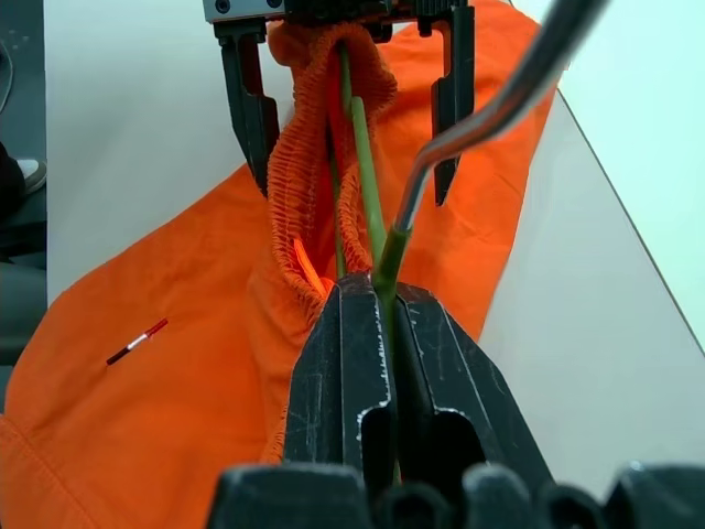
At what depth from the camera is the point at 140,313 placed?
0.760 ft

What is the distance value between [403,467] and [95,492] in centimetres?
20.1

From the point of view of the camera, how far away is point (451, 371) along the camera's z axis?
63mm

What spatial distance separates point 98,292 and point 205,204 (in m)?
0.076

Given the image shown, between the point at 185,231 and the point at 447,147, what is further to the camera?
the point at 185,231

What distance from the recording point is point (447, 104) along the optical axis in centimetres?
17.0

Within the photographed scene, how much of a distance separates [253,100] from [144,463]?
0.174 meters

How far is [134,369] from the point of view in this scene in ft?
0.726

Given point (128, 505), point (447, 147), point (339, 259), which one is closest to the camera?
point (447, 147)

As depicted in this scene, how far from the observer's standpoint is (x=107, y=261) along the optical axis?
0.801 ft

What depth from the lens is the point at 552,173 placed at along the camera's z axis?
0.282 meters

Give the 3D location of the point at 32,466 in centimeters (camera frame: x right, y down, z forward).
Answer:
(-14.8, 9.6, 20.2)

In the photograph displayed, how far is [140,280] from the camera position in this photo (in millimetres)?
238

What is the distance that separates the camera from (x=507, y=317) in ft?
0.797

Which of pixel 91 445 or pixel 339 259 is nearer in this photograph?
pixel 339 259

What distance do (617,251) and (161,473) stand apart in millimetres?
283

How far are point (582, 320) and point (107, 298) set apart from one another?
0.265 metres

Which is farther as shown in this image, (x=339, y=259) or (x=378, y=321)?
(x=339, y=259)

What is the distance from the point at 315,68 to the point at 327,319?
119mm

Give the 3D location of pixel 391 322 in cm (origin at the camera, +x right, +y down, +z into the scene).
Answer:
(0.8, 1.0, 7.5)

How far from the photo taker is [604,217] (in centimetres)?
27.4

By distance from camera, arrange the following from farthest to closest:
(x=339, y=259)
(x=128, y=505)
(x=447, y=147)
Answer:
(x=128, y=505)
(x=339, y=259)
(x=447, y=147)

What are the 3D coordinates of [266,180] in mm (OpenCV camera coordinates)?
(-33, -34, 175)
